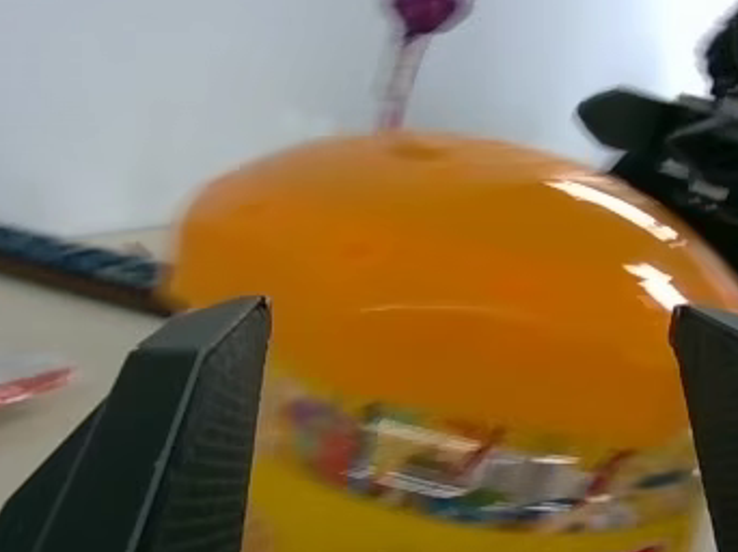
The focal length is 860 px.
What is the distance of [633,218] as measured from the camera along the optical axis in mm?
168

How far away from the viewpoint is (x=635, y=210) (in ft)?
0.567

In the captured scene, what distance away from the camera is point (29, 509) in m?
0.064

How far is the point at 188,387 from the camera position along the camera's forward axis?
0.073 m

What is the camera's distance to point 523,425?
147 millimetres

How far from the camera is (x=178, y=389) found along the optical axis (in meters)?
0.073

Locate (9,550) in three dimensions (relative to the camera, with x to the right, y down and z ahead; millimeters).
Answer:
(-26, 20, 62)

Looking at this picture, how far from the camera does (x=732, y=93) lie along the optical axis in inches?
14.54

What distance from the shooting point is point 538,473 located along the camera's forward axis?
149mm

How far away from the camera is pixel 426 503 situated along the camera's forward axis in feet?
0.501
